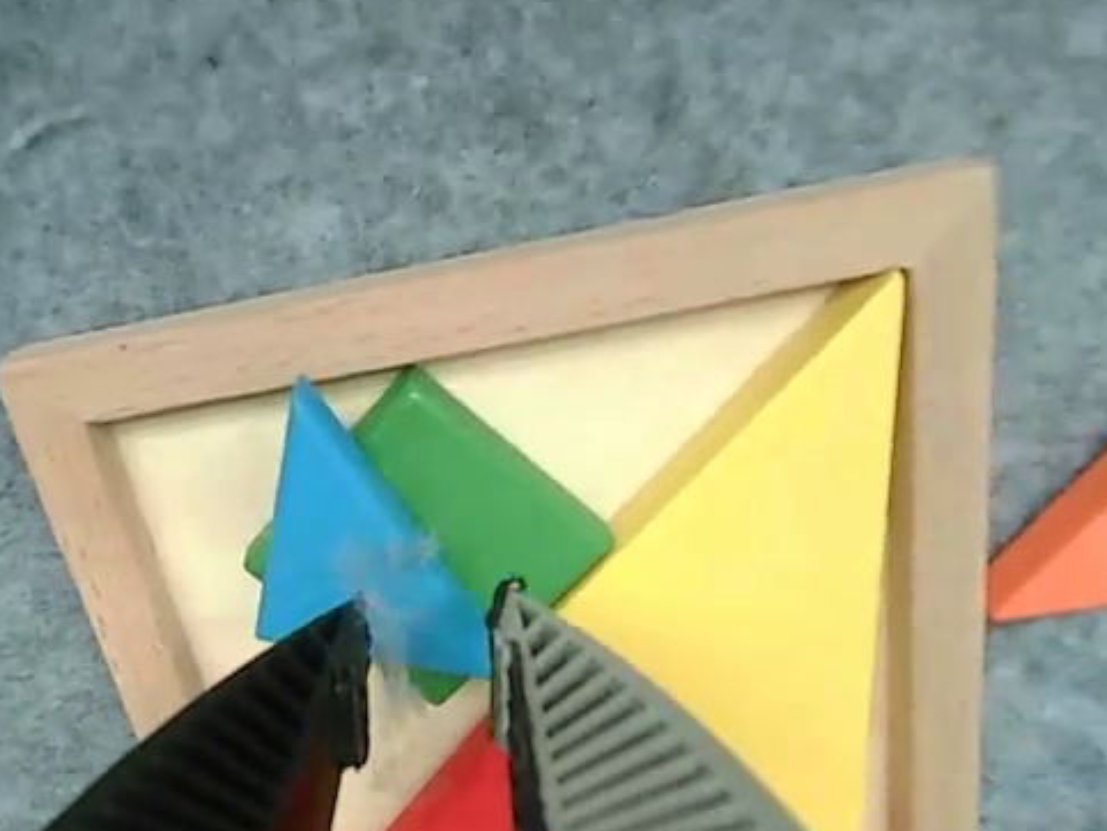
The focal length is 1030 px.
**width of the green square at (504, 519)? (in centimetres) Number only.**
1.5

**Camera distance of the blue triangle at (345, 538)? (in centimetres) Number only.**
12.8

**I'm curious how long the green square at (504, 519) is. (in centimetres) Number only.**
3.6

**What's the distance from my viewpoint to the green square at (504, 519)? (in centimetres) Number only.**
13.5

